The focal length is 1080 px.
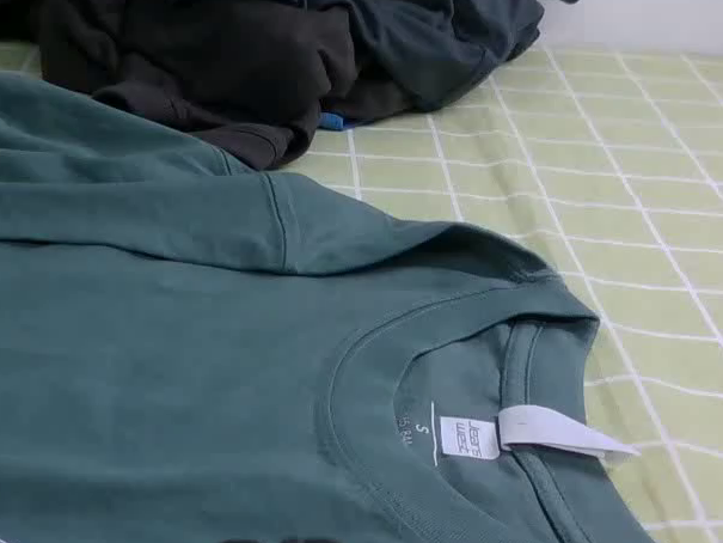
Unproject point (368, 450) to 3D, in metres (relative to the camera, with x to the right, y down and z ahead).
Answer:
(0.003, 0.061, 0.370)

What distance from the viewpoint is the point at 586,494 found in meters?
0.366

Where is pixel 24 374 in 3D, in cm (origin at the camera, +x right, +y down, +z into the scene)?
(-12.1, 3.7, 38.0)

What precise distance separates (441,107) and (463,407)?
0.290 m

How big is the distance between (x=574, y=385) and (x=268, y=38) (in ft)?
0.811

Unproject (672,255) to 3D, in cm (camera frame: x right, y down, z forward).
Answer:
(14.3, -0.7, 52.5)

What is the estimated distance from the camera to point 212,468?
0.350 meters

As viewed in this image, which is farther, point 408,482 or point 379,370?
point 379,370

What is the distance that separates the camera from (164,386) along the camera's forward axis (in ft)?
1.263

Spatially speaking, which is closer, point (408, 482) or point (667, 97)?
point (408, 482)

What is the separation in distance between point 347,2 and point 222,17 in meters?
0.067

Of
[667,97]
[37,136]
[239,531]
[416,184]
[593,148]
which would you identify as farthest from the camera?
[667,97]

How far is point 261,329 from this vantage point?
0.426m

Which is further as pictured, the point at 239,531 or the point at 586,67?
the point at 586,67

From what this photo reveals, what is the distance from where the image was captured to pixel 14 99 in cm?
50.1

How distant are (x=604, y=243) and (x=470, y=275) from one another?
0.086 metres

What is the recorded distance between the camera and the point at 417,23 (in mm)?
607

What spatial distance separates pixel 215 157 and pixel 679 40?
1.389 feet

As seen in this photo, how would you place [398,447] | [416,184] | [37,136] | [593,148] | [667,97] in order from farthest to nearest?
[667,97] > [593,148] > [416,184] > [37,136] > [398,447]

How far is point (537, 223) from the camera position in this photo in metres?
0.539

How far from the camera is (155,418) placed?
1.212 ft

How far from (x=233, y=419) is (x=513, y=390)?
10.7cm

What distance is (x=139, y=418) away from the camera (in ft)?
1.207
